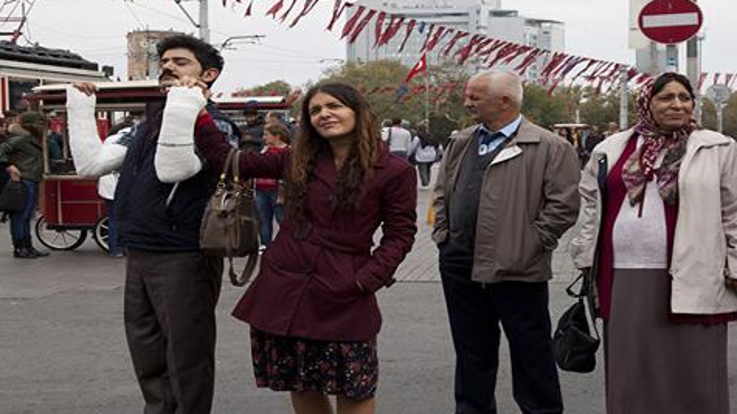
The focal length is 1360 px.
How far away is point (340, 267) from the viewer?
202 inches

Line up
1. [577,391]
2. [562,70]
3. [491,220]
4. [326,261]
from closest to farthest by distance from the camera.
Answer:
[326,261] < [491,220] < [577,391] < [562,70]

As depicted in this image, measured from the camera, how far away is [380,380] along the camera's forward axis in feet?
25.4

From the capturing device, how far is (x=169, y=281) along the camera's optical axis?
18.0 ft

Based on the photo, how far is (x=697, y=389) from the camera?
5.58m

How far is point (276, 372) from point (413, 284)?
23.2ft

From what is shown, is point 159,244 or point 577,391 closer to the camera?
point 159,244

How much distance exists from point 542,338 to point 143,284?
6.11ft

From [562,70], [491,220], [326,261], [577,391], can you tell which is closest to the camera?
[326,261]

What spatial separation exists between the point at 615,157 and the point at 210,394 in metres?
1.98

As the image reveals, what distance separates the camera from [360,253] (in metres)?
5.22

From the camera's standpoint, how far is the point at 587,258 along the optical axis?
5.76 meters

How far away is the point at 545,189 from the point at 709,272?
0.96 meters

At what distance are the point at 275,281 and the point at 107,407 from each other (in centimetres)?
225

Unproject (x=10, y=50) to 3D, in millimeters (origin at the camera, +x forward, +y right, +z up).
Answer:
(26881, -6976, 3053)

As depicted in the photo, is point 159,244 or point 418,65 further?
point 418,65

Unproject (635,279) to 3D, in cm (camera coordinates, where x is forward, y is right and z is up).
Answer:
(560, 111, -30)

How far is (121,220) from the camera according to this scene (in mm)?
5637

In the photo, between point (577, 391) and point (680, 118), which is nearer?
point (680, 118)

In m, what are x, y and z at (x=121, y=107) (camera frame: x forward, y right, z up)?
(14.22, -2.55, 1.03)

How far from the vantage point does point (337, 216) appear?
519cm

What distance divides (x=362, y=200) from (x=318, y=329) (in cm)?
51

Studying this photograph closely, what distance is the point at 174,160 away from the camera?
532 centimetres
